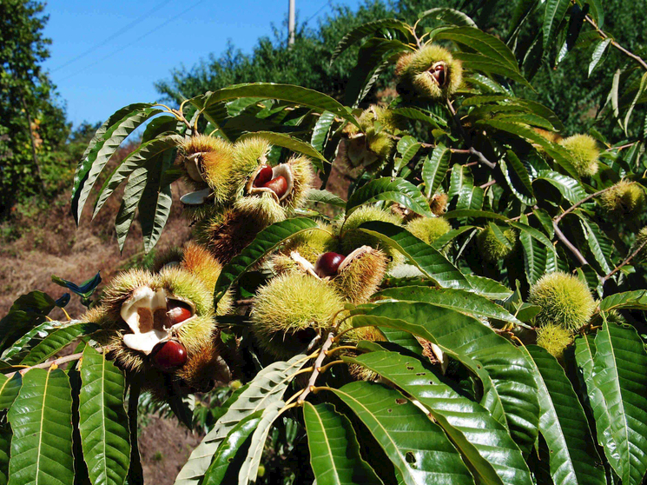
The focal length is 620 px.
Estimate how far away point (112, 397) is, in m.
0.46
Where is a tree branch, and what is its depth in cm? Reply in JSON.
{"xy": [644, 66], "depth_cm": 84.2}
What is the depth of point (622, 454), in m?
0.45
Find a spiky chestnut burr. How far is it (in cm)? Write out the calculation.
Position in the image: (156, 323)
Endpoints: (89, 310), (214, 337)
Size in the image = sqrt((214 - 89)**2 + (337 - 310)**2) = 128 px
Real size ~ 10.2 cm
Depth = focal length * real size / size in the image = 620 * 10.2 / 128 = 49.4 cm
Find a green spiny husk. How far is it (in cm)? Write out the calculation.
Position in the image: (563, 300)
Endpoints: (534, 283), (590, 318)
Size in the image = sqrt((590 - 534)**2 + (318 - 283)**2) = 66 px
Real size ~ 6.1 cm
Depth = focal length * real size / size in the image = 620 * 6.1 / 66 = 57.3 cm
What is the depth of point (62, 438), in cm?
42.3
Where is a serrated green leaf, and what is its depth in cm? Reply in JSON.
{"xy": [201, 461], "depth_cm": 42.3}
